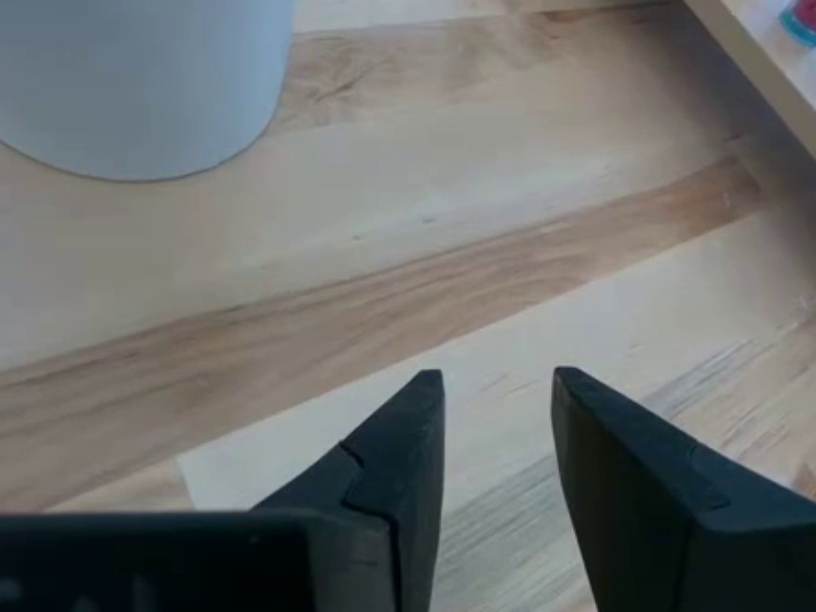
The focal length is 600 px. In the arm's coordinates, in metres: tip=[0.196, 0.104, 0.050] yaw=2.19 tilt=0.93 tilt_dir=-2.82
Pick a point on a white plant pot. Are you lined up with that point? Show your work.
White plant pot: pixel (116, 50)
Spot straight below the gripper: (400, 470)
Gap right in the picture ≈ -0.082 m
Gap up in the picture ≈ 0.072 m
Picture right, in the arm's axes = (cos(yaw), sin(yaw)) = (cos(2.19), sin(2.19)) = (-0.580, 0.814)
Picture up, in the arm's axes = (-sin(yaw), cos(yaw)) = (-0.814, -0.580)
Move = gap right × picture right + gap up × picture up = -0.082 × (-0.580, 0.814) + 0.072 × (-0.814, -0.580) = (-0.011, -0.109) m
Goal = tip + move = (0.196, 0.104) + (-0.011, -0.109) = (0.185, -0.005) m
Distance to move = √((-0.011)² + (-0.109)²) = 0.110 m
Lined up (within 0.02 m)? 0.110 ≥ 0.02, so no
